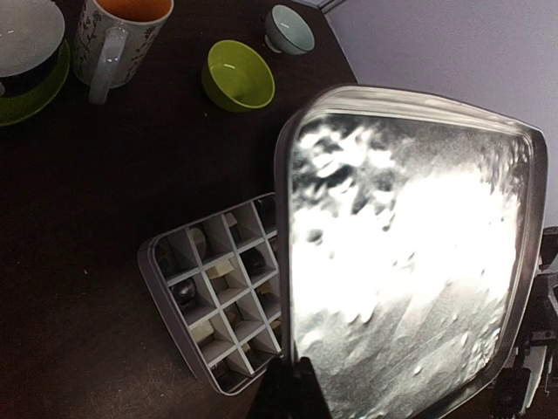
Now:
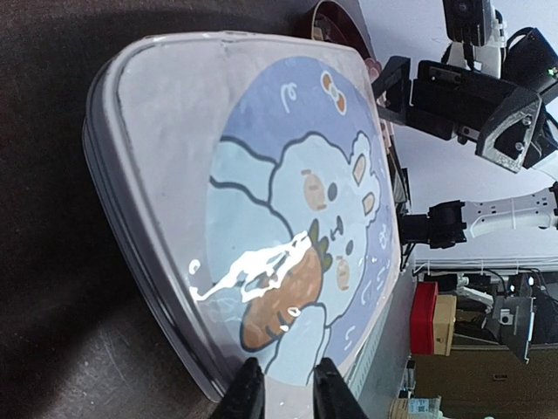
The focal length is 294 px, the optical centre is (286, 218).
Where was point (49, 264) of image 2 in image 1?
[134, 290]
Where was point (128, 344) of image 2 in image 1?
[164, 326]
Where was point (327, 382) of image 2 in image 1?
on the gripper
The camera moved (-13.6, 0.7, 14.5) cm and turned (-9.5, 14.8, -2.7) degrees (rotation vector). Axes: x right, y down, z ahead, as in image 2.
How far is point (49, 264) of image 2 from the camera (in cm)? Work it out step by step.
In image 1: (134, 290)
Lens distortion: too large to triangulate
Depth by eye ≈ 8.6 cm
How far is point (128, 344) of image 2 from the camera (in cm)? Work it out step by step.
In image 1: (164, 326)
Lens distortion: too large to triangulate
Depth by eye ≈ 11.2 cm
